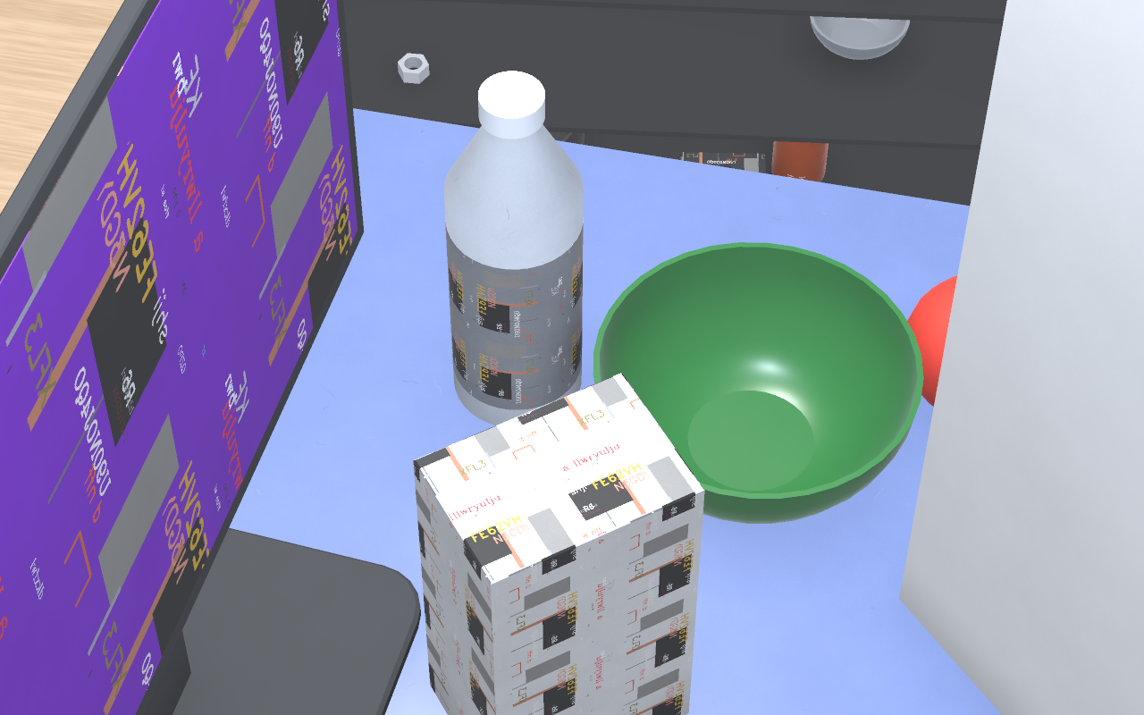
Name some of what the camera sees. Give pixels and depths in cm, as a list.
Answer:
- bottle [514,257]: 118.5 cm
- bowl [767,374]: 129.8 cm

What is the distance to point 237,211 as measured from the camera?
1067mm

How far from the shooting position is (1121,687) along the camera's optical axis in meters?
1.072

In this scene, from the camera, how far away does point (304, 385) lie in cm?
130.1

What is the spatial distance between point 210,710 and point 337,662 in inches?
2.43

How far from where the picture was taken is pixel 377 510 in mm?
1252

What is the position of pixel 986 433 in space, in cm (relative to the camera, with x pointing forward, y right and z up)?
(107.6, 17.3, -3.2)

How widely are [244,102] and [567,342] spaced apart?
0.858 feet

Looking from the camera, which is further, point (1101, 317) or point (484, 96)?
point (484, 96)

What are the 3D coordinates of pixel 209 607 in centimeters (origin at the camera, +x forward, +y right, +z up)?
(120.4, -17.0, -11.7)

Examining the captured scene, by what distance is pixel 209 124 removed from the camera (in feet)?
3.313

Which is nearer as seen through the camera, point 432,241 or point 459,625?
point 459,625

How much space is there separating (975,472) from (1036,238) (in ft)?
0.510

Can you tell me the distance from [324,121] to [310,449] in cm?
19.1

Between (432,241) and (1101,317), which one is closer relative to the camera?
(1101,317)

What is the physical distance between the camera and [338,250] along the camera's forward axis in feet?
4.034

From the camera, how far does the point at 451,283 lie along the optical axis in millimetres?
1230

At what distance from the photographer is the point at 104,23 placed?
269.1 cm
